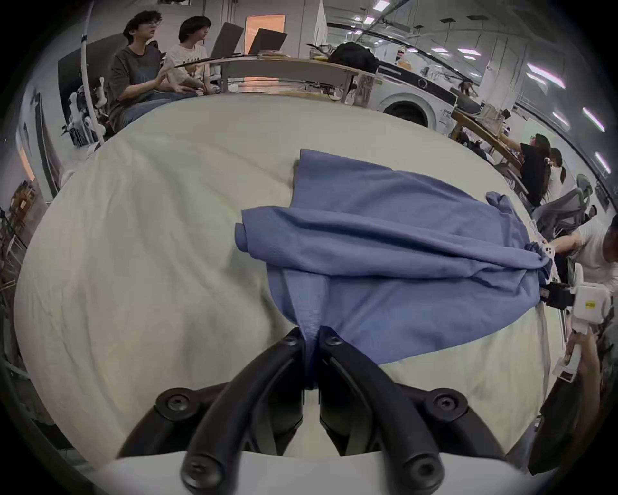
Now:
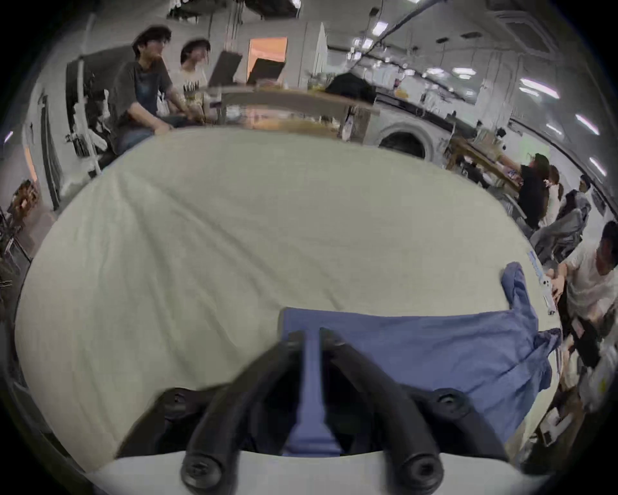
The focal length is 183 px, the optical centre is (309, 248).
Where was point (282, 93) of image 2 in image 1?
[285, 60]
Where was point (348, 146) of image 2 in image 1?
[350, 107]
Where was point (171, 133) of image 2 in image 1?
[175, 102]
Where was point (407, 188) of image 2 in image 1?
[408, 141]
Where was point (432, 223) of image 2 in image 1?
[433, 168]
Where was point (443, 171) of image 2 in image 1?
[445, 138]
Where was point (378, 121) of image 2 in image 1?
[381, 90]
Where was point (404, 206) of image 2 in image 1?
[406, 152]
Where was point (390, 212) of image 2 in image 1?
[392, 153]
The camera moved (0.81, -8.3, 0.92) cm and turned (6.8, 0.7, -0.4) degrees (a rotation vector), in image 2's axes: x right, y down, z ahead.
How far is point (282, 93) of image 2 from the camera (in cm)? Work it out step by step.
In image 1: (285, 60)
Lens distortion: too large to triangulate
Depth by eye ≈ 66.2 cm
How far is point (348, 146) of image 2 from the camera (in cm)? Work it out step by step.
In image 1: (350, 107)
Lens distortion: too large to triangulate
Depth by eye ≈ 60.5 cm
